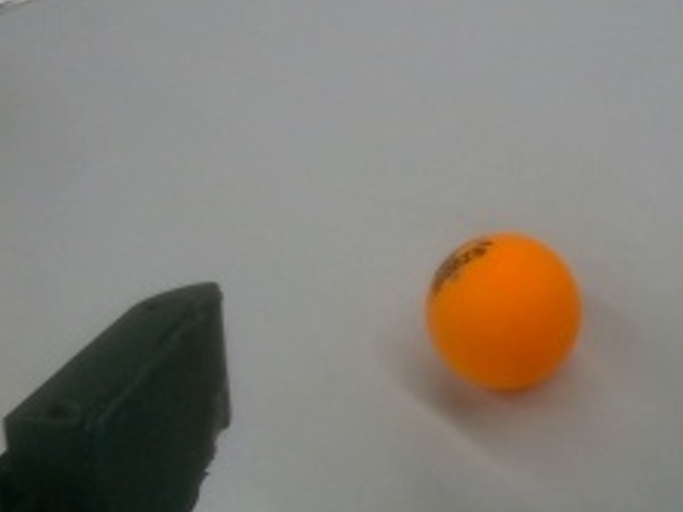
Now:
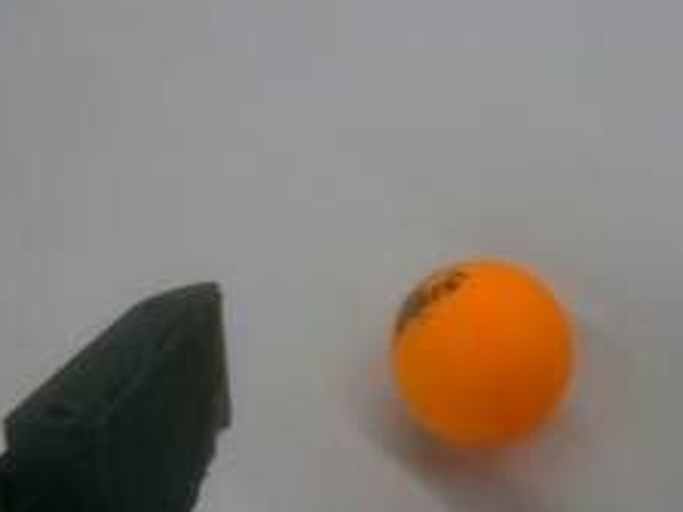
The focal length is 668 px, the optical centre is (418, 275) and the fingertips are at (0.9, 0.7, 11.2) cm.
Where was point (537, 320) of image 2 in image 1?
[552, 285]
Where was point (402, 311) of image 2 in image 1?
[439, 273]
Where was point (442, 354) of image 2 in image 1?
[471, 310]
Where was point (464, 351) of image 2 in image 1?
[491, 305]
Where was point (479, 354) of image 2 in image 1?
[504, 308]
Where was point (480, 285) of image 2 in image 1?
[504, 252]
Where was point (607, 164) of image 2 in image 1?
[610, 166]
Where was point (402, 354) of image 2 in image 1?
[437, 309]
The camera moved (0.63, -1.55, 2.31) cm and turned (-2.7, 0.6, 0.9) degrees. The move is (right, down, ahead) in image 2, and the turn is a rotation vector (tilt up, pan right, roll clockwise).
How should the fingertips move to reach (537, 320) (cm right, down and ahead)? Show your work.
Same point in image 1: (552, 285)
Lens distortion: small
Without the rotation = (552, 285) rotated by (2.7, -0.6, -0.9) degrees = (545, 251)
Shift in y = 251 - 320 = -69 px
Pixels from centre = 251 - 275 = -24 px
Depth = (focal length * move down - pixels from centre * move ahead) / shift = (668 * (-1.55) - (-24) * 2.31) / (-69) = (-1035.4 - (-55.44)) / (-69) = -979.96 / (-69) = 14.2 cm
Right of the camera = (x - centre x) * depth / focal length = (537 - 418) * 14.2 / 668 = 2.5 cm
Down from the camera = (y - centre y) * depth / focal length = (320 - 275) * 14.2 / 668 = 1.0 cm
From the fingertips = (right, down, depth) - fingertips = (2.5, 1.0, 14.2) - (0.9, 0.7, 11.2) = (1.6, 0.3, 3.0) cm
Between the fingers? no
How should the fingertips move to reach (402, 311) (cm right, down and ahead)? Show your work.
Same point in image 1: (439, 273)
Lens distortion: small
Without the rotation = (439, 273) rotated by (2.7, -0.6, -0.9) degrees = (432, 241)
Shift in y = 241 - 311 = -70 px
Pixels from centre = 241 - 275 = -34 px
Depth = (focal length * move down - pixels from centre * move ahead) / shift = (668 * (-1.55) - (-34) * 2.31) / (-70) = (-1035.4 - (-78.54)) / (-70) = -956.86 / (-70) = 13.7 cm
Right of the camera = (x - centre x) * depth / focal length = (402 - 418) * 13.7 / 668 = -0.3 cm
Down from the camera = (y - centre y) * depth / focal length = (311 - 275) * 13.7 / 668 = 0.7 cm
From the fingertips = (right, down, depth) - fingertips = (-0.3, 0.7, 13.7) - (0.9, 0.7, 11.2) = (-1.2, 0.0, 2.5) cm
Between the fingers? no
